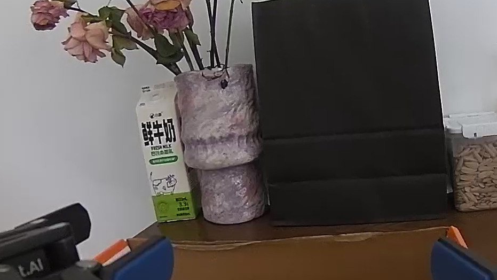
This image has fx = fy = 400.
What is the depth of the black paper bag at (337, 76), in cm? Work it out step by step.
True size ≈ 24.9 cm
Endpoints: (257, 82), (436, 70)
Size in the image = sqrt((436 - 257)^2 + (82 - 70)^2) = 179 px
Depth = focal length * true size / size in the image = 400 * 24.9 / 179 = 55.6 cm
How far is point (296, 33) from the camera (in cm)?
54.5
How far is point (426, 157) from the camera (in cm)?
51.7
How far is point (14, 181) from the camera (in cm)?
89.2
